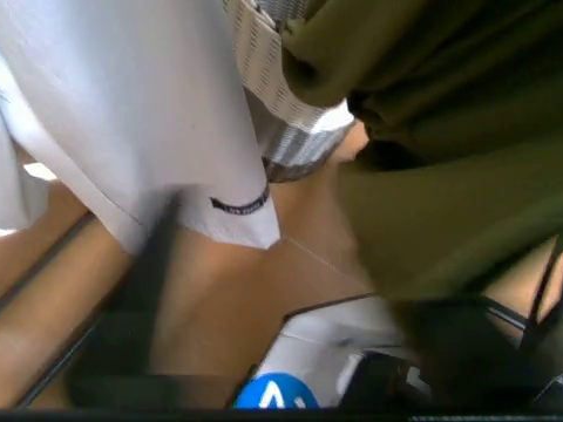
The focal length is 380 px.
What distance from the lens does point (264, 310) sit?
76.2 cm

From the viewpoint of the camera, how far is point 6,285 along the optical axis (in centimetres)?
70.2

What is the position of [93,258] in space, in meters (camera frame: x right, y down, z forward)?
(-0.381, 0.096, 0.744)

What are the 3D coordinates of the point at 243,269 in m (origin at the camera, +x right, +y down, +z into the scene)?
(-0.080, 0.120, 0.790)

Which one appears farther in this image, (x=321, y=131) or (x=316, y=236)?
(x=316, y=236)

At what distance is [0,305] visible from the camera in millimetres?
687

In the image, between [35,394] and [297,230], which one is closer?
[35,394]

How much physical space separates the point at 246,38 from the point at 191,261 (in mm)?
440

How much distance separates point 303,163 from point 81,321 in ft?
1.72

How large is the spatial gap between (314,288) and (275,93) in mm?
406

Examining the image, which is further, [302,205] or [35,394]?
[302,205]

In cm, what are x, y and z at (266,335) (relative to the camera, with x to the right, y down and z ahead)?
(-3.0, 24.0, 73.9)

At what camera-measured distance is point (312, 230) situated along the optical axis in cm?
84.5

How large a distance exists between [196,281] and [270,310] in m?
0.16

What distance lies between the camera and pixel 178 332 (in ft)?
2.34

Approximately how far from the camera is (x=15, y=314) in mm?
685

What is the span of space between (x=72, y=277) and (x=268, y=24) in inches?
23.27

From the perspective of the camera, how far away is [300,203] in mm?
868

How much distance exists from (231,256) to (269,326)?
16.2 cm

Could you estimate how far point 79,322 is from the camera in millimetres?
696

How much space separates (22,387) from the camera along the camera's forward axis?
2.086 ft
